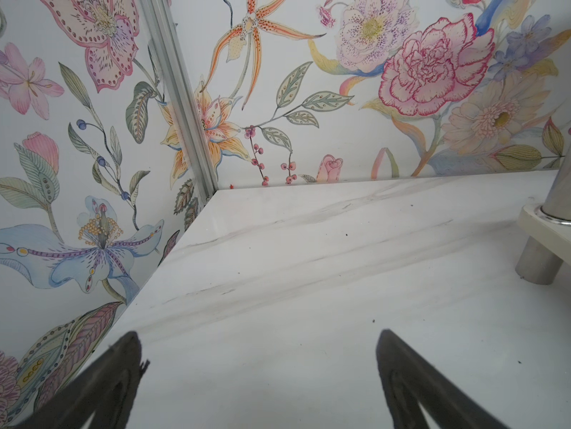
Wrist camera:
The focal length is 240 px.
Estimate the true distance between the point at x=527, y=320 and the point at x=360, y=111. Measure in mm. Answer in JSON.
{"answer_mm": 354}
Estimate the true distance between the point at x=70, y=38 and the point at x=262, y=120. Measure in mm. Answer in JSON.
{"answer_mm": 310}
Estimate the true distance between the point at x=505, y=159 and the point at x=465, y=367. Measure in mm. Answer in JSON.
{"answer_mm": 412}
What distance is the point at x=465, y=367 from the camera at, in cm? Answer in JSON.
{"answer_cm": 20.2}
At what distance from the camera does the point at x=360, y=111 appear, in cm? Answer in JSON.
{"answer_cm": 45.8}
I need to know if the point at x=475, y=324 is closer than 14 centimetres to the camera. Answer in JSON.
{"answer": false}
